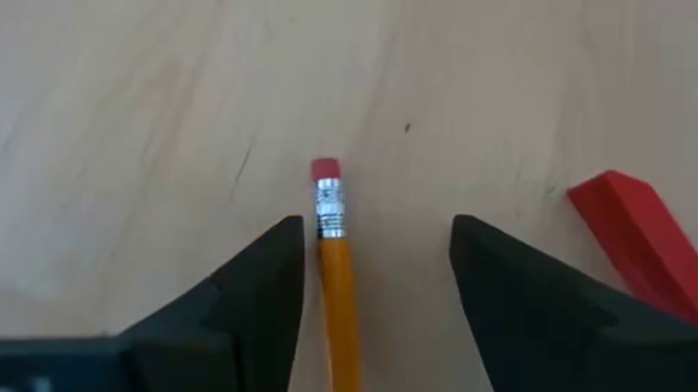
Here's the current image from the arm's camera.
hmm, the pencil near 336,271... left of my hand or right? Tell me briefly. From the hand's current position, the pencil near 336,271 is to the left.
